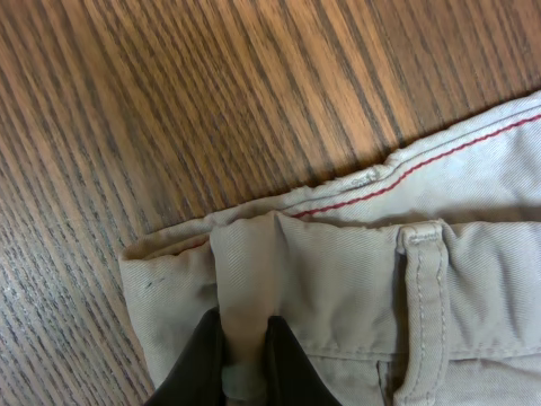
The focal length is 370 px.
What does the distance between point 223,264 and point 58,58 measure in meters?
0.070

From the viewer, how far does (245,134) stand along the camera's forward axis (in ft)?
0.332

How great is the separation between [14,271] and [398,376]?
11.4 centimetres

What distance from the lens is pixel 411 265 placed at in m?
0.107

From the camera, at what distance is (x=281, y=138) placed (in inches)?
4.05

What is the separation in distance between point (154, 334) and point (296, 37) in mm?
91

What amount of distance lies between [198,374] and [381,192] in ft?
0.227

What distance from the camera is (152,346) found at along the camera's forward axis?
10.0 cm

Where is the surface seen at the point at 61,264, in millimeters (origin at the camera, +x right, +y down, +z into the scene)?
(-57, 17, 96)

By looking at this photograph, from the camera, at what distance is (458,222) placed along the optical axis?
110 mm

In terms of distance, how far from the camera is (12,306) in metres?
0.095

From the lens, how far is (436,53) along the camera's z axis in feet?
0.353

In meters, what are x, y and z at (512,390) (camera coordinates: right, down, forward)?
(0.074, 0.058, 0.116)

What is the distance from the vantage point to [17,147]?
9.3 centimetres

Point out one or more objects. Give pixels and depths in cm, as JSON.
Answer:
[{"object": "fabric", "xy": [247, 271], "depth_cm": 9.7}]
